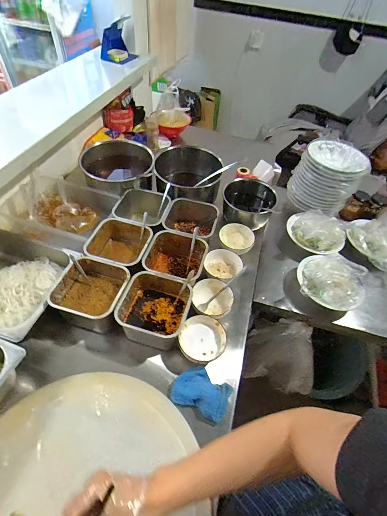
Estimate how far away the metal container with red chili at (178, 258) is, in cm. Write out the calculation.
Endpoints: (145, 252), (203, 267)
Real size ≈ 17.0 cm
Size in the image = √((203 - 145)² + (267 - 252)²) = 60 px
Focal length ≈ 270 px
Depth = focal length · real size / size in the image = 270 · 17.0 / 60 = 76.5 cm
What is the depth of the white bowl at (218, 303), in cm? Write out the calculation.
Endpoints: (192, 298), (233, 298)
Real size ≈ 11.4 cm
Size in the image = 233 - 192 = 41 px
Depth = focal length · real size / size in the image = 270 · 11.4 / 41 = 75.1 cm
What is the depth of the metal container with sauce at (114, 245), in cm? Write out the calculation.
Endpoints: (92, 234), (146, 250)
Real size ≈ 16.5 cm
Size in the image = √((146 - 92)² + (250 - 234)²) = 56 px
Depth = focal length · real size / size in the image = 270 · 16.5 / 56 = 79.6 cm
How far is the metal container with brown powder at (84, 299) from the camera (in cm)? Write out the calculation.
Endpoints: (100, 261), (74, 325)
Real size ≈ 17.9 cm
Size in the image = √((100 - 74)² + (325 - 261)²) = 69 px
Depth = focal length · real size / size in the image = 270 · 17.9 / 69 = 70.0 cm
